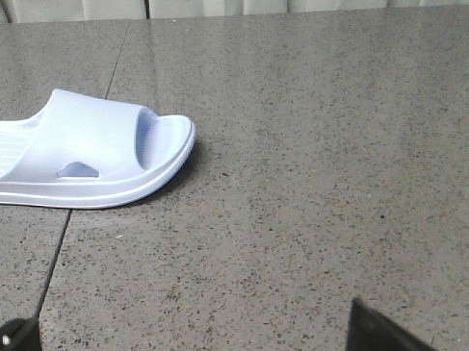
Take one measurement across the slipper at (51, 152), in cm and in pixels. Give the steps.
True size ≈ 9.8 cm
Edges: (48, 206), (56, 89)
Size in the image = sqrt((56 - 48)^2 + (206 - 89)^2) = 117 px
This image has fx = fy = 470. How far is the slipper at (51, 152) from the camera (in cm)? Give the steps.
Distance from the camera = focal length * true size / size in the image = 470 * 9.8 / 117 = 39.4 cm
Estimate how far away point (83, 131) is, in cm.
36.9
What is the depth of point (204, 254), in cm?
33.4
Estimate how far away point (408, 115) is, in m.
0.448
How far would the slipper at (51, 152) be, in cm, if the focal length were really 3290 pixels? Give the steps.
Distance from the camera = focal length * true size / size in the image = 3290 * 9.8 / 117 = 275.6 cm
